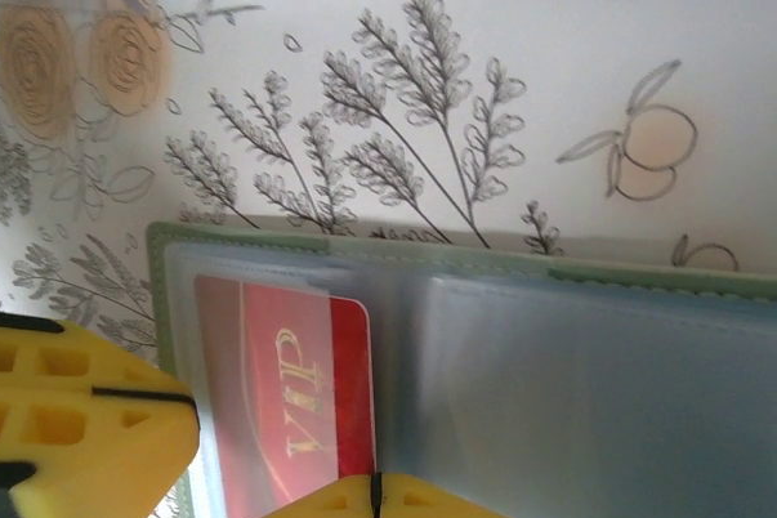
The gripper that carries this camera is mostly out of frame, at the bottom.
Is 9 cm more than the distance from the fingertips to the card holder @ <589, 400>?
Yes
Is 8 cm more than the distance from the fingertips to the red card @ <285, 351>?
Yes
